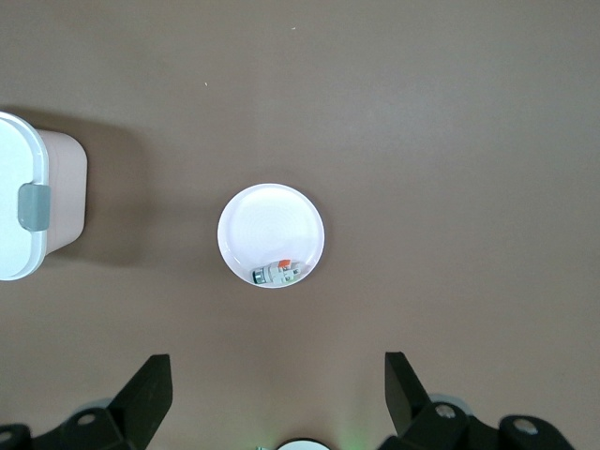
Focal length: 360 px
The spot at <423, 95> and the spot at <501, 398>: which of them is farther from the lens?
=> The spot at <501, 398>.
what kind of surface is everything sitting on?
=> a plain, smooth greyish-brown surface
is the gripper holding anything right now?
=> no, nothing between its fingers
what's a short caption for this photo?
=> small item on a round white dish
Looking at this photo, what's the depth of the point seen at <280, 273>?
=> 62.4cm.
